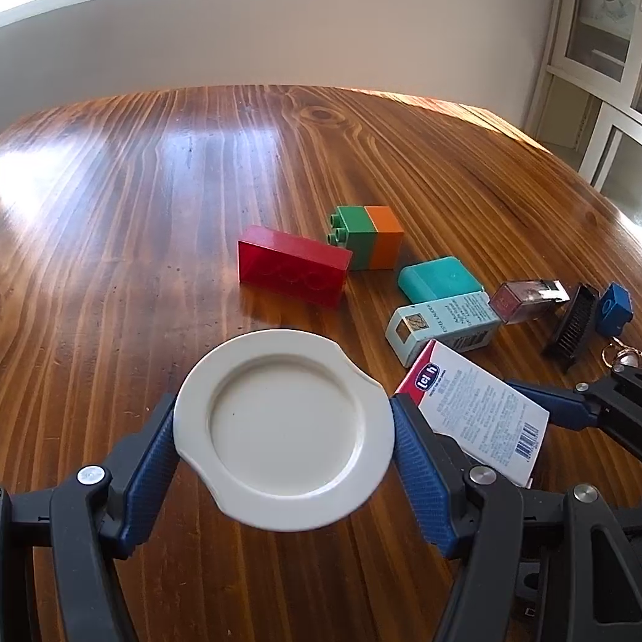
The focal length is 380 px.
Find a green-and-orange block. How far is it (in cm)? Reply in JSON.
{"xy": [366, 230], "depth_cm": 22.6}
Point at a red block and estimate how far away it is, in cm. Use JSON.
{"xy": [287, 264], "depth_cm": 21.0}
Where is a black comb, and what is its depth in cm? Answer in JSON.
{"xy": [574, 327], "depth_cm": 20.0}
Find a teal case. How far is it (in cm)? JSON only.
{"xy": [441, 277], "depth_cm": 22.0}
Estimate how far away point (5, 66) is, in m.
0.81
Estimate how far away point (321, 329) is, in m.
0.21
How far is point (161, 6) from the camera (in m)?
0.83
